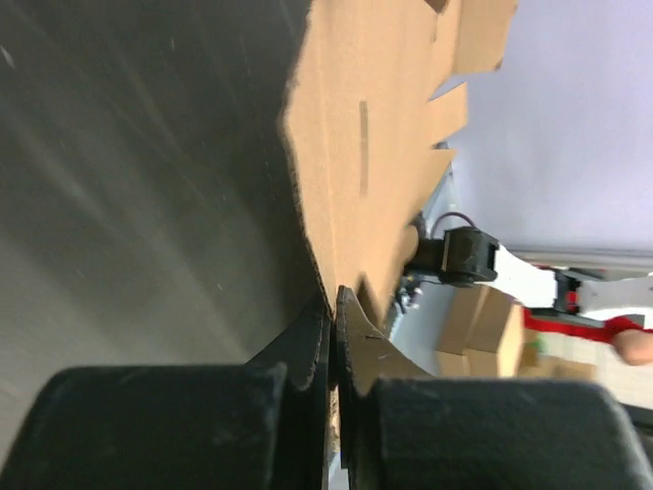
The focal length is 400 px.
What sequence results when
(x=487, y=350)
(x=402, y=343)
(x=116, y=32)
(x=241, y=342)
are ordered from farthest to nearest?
(x=487, y=350), (x=402, y=343), (x=241, y=342), (x=116, y=32)

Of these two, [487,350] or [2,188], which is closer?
[2,188]

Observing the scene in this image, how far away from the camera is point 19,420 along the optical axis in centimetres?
23.0

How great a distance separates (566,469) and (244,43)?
403 mm

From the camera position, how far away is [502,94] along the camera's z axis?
2.395 feet

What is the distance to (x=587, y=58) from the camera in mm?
645

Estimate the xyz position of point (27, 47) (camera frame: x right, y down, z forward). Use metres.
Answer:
(-0.174, -0.113, 0.226)

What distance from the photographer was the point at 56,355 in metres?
0.24

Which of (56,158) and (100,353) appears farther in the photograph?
(100,353)

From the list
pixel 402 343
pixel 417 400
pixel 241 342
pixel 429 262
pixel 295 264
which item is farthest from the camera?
pixel 402 343

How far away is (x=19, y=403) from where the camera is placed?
0.754 feet

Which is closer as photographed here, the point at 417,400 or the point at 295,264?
the point at 417,400

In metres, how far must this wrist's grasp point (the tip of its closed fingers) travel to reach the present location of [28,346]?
0.20

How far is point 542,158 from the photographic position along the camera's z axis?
78.6 cm

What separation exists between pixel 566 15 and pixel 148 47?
0.63m

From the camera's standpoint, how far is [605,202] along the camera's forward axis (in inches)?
31.50

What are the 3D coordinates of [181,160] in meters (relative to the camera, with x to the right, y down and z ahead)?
(-0.119, -0.067, 0.313)

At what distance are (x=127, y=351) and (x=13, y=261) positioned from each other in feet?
0.31

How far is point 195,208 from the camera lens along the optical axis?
0.33 meters

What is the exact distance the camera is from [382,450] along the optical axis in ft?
0.10

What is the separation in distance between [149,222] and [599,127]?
2.512 ft

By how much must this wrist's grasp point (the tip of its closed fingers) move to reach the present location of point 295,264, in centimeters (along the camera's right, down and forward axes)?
(-4.1, 0.2, 29.0)

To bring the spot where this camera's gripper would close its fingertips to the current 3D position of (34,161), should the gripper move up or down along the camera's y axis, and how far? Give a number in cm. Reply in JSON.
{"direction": "up", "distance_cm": 6.8}

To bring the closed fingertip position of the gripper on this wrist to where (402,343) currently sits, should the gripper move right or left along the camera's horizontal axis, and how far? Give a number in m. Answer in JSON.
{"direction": "right", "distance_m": 0.123}

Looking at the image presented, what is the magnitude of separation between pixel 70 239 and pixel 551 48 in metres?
0.74

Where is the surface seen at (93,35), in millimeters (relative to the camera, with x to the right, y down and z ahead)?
(-154, -136, 255)

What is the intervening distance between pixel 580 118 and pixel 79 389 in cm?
85.8
